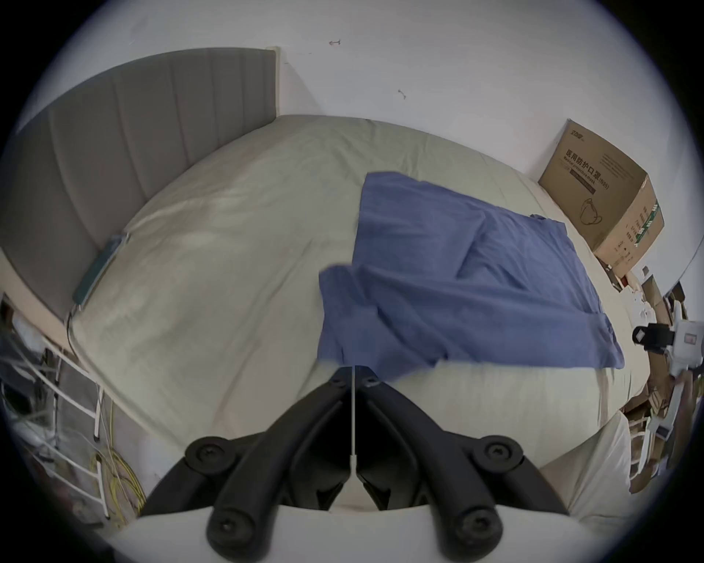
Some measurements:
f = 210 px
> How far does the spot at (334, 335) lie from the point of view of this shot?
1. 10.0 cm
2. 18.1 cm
2
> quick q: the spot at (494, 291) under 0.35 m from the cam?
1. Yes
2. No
1
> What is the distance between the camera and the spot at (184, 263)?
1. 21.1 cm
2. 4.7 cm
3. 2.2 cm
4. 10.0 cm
1
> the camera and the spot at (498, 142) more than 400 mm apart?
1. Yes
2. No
1
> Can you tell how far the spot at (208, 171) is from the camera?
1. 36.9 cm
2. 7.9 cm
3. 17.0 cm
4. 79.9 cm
1
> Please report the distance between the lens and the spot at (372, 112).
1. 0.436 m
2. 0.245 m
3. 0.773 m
3
